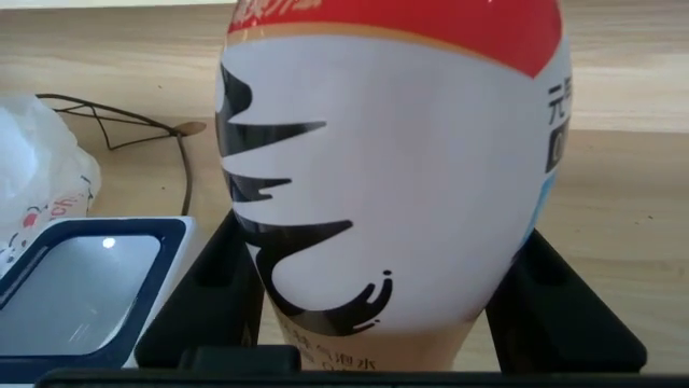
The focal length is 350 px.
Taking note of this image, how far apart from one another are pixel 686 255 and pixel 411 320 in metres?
0.305

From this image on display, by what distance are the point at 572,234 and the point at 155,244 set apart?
0.988 ft

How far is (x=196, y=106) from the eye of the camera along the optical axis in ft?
1.617

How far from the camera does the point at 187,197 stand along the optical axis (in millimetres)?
357

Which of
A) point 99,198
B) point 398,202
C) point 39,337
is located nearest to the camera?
point 398,202

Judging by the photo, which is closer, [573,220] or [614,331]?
[614,331]

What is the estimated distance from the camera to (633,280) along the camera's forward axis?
0.245 metres

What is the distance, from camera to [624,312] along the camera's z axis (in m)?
0.227

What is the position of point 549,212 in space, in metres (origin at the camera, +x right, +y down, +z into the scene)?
(0.182, 0.017, 0.306)

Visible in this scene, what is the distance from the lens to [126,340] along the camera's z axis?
151 millimetres

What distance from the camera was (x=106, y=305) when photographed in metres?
0.167

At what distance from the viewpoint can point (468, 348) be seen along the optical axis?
0.207 metres

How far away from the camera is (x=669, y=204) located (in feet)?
1.010

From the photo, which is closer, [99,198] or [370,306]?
[370,306]

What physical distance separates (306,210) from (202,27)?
1.454 ft

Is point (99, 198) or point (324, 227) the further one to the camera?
point (99, 198)

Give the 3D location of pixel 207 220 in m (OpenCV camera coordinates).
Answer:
(-0.123, 0.025, 0.328)

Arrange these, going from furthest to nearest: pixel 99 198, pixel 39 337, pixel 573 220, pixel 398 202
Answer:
pixel 99 198 → pixel 573 220 → pixel 39 337 → pixel 398 202

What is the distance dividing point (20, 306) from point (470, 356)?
0.765ft

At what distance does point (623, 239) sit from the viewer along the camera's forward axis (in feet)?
0.907

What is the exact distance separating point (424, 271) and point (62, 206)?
0.327m

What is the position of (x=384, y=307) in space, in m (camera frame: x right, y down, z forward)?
(0.009, 0.024, 0.074)
